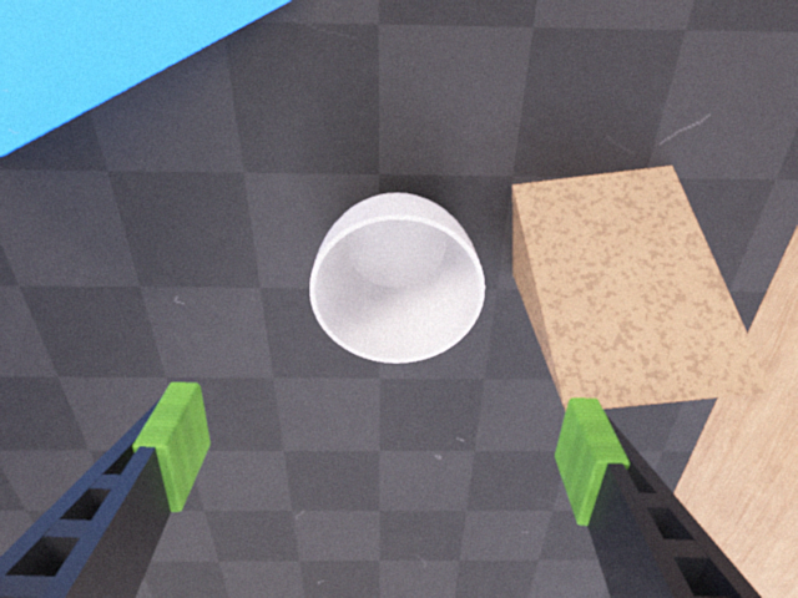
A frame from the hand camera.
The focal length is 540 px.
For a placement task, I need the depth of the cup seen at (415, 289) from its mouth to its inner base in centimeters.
~3.5 cm

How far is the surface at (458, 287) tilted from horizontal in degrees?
~76 deg

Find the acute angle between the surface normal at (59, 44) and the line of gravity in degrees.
~23 deg

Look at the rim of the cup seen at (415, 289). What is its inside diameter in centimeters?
~5.3 cm

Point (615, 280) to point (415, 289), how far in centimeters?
~7.4 cm

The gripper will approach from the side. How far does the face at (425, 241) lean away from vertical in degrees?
~90 deg

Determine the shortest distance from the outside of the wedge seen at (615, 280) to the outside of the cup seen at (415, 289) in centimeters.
~1.7 cm

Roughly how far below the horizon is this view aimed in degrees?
~57 deg

